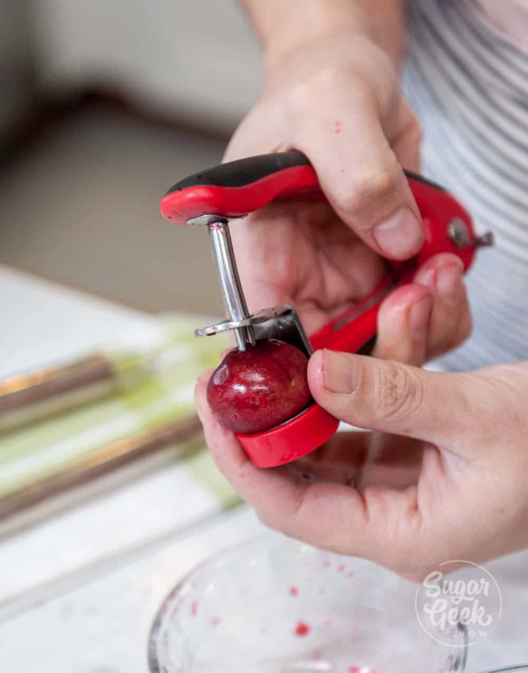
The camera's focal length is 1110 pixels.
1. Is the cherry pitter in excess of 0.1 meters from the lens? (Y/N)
Y
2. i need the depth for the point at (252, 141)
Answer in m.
0.336
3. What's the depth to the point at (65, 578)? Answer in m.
0.339
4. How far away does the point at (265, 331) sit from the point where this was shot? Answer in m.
0.295
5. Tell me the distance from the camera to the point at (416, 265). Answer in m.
0.352
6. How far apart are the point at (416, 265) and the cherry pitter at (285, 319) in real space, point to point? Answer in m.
0.080
